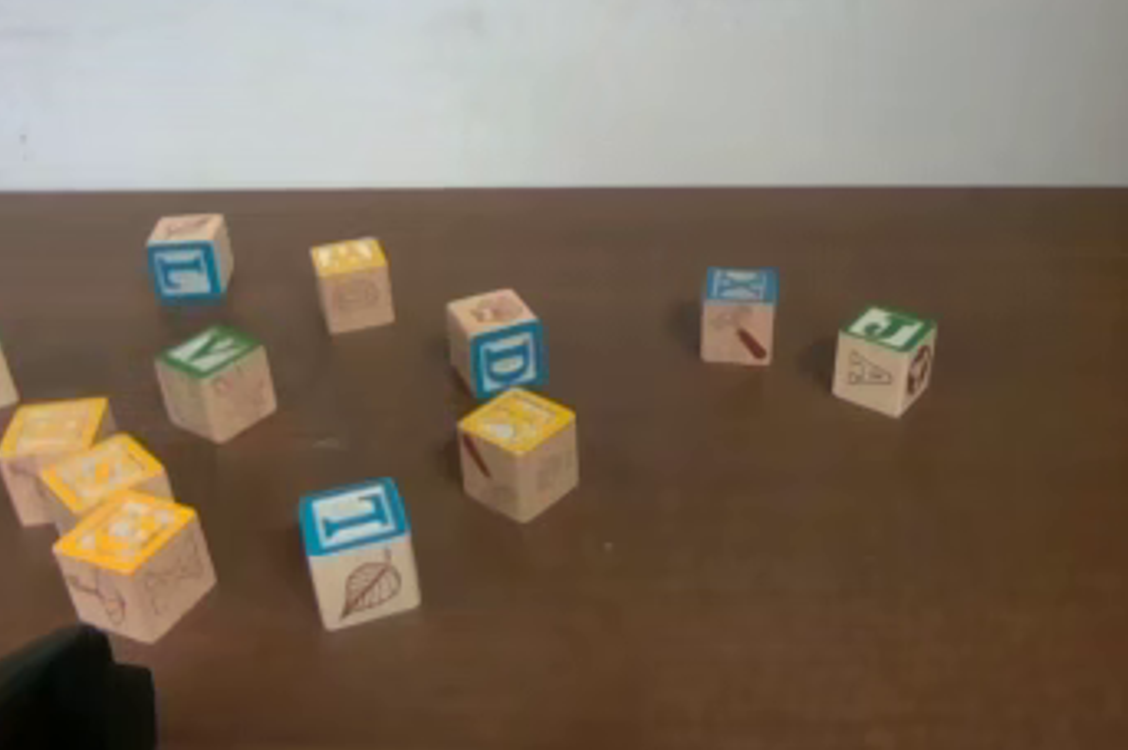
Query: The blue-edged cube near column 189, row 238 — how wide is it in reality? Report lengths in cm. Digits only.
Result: 3.6
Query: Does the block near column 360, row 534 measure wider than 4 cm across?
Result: no
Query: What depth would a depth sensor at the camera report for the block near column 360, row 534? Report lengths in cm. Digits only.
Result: 32.3
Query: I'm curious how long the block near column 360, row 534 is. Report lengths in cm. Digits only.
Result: 4.1
